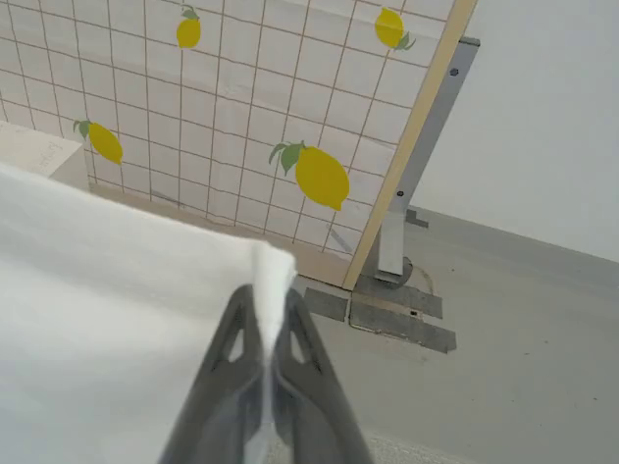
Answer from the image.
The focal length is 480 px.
Between the spot at [609, 335] and the spot at [618, 109], the object deeper in the scene is the spot at [609, 335].
Between the spot at [514, 362] and the spot at [87, 63], the object deeper in the scene is the spot at [514, 362].
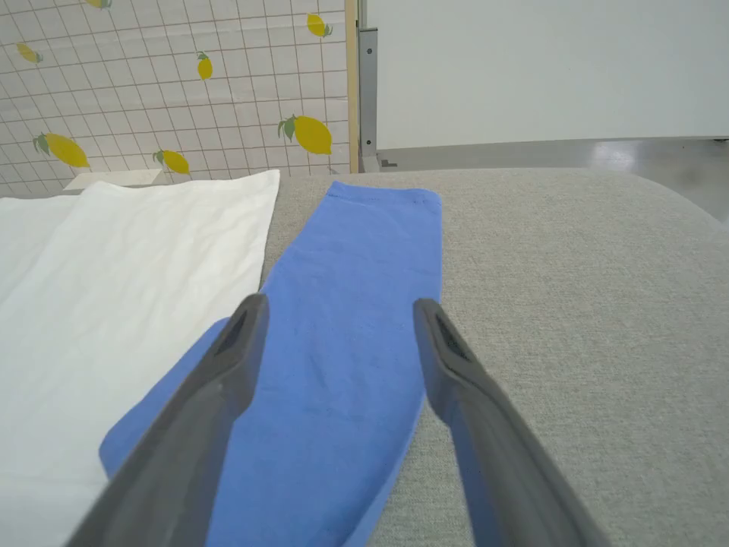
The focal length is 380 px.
Between the spot at [625, 418] and the sleeve at pixel [356, 251], the object deeper in the scene is the sleeve at pixel [356, 251].
Between the spot at [288, 291] and the spot at [589, 77], the object deeper in the scene is the spot at [589, 77].
